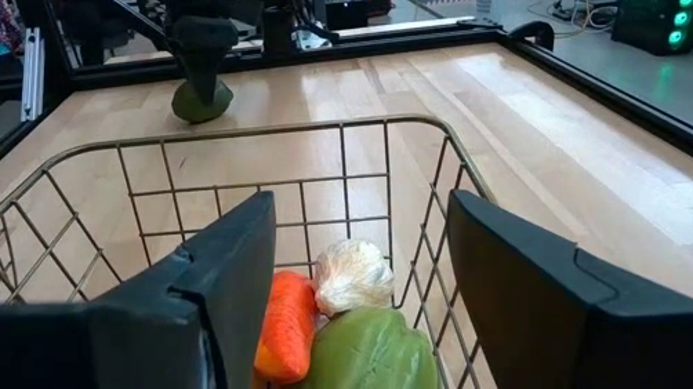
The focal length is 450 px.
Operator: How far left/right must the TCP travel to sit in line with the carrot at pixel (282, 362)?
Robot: 2.5 centimetres left
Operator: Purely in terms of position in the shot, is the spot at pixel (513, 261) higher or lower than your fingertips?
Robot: lower
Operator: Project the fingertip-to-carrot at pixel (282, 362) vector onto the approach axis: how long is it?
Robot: 3.6 centimetres
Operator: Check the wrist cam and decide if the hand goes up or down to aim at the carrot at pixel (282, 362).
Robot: down
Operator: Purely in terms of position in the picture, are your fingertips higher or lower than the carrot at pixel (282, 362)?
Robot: higher
